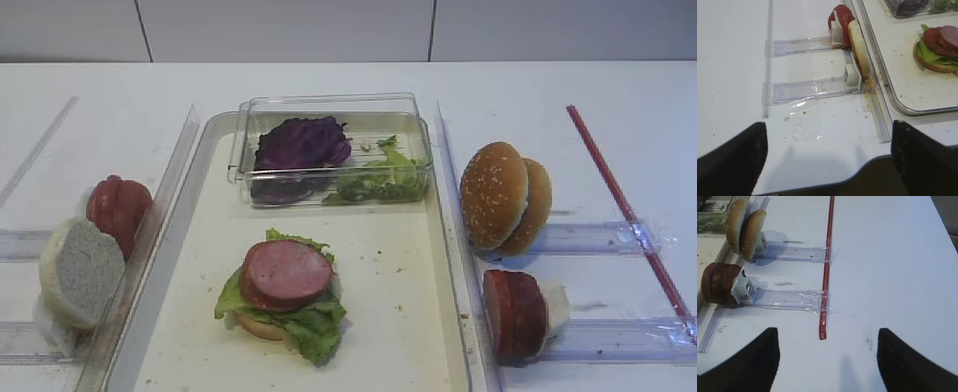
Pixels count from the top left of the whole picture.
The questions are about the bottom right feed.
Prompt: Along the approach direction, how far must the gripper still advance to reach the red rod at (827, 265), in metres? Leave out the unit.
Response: 0.275

